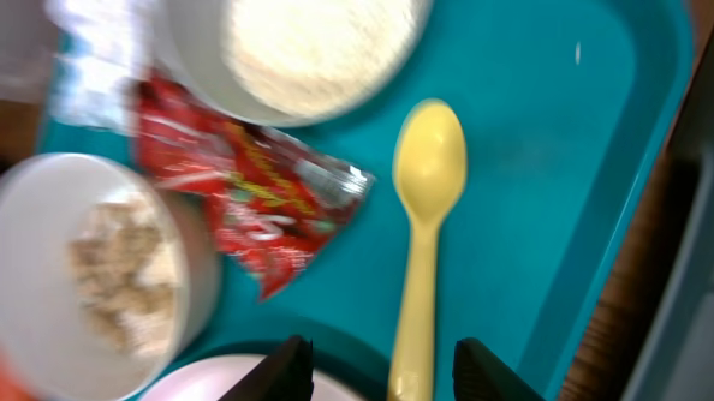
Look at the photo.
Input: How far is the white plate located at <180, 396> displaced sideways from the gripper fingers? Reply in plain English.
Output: It's 10.9 cm left.
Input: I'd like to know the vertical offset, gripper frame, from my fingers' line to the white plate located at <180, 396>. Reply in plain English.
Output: Target offset 10.6 cm down.
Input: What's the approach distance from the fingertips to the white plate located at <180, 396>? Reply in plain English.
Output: Still 7.7 cm.
